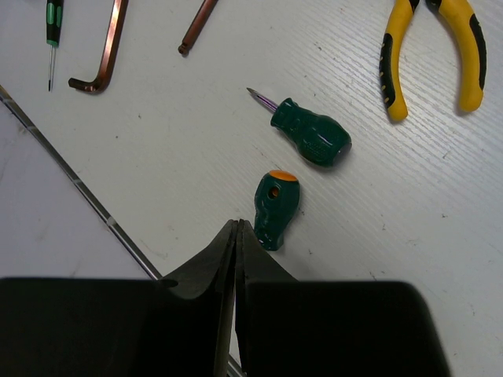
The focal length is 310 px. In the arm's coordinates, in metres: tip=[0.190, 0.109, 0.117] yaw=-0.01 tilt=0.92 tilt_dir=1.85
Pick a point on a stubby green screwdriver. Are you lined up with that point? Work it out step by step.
Stubby green screwdriver: pixel (273, 208)
Where the gripper would land if lowered straight down: (281, 214)
Error right in the image ≈ -0.006 m
Error up in the image ≈ 0.004 m
Image right, in the arm's axes = (cos(yaw), sin(yaw)) = (cos(-0.01), sin(-0.01)) = (1.000, -0.010)
Image up, in the arm's axes = (-sin(yaw), cos(yaw)) = (0.010, 1.000)
Move = error right × image right + error up × image up = -0.006 × (1.000, -0.010) + 0.004 × (0.010, 1.000) = (-0.006, 0.004) m
New position = tip + move = (0.190, 0.109) + (-0.006, 0.004) = (0.184, 0.113) m
Distance to move = √((-0.006)² + 0.004²) = 0.007 m
Lined up (within 0.02 m)? 0.007 < 0.02, so yes
